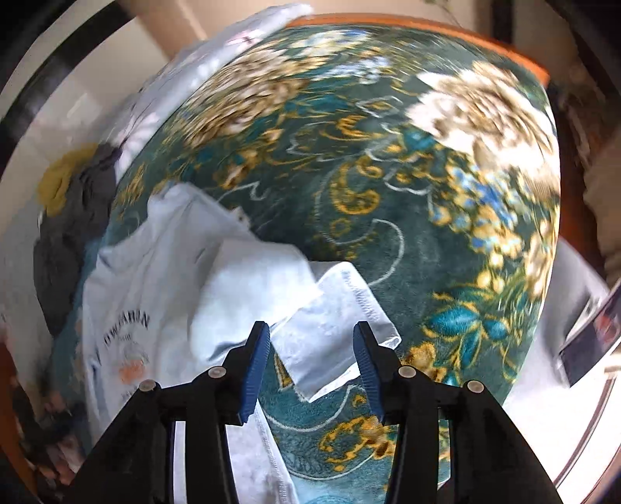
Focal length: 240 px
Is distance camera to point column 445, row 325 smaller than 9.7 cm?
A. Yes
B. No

B

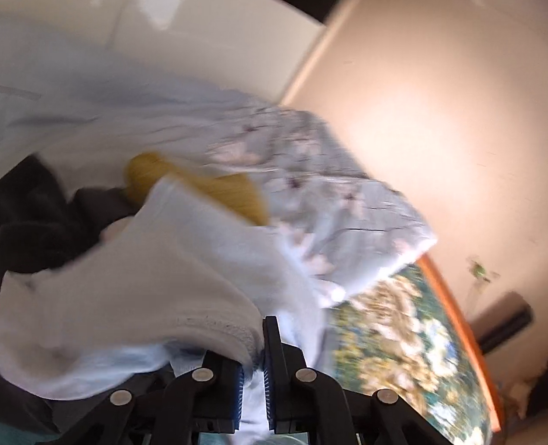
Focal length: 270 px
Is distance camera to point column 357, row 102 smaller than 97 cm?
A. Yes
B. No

B

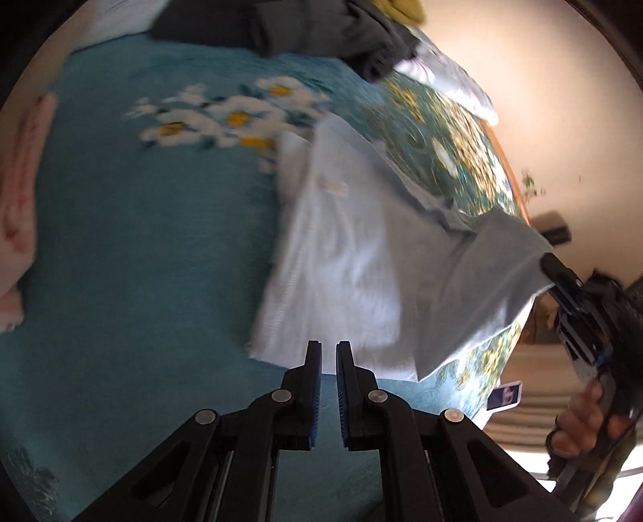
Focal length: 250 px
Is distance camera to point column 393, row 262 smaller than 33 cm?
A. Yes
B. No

A

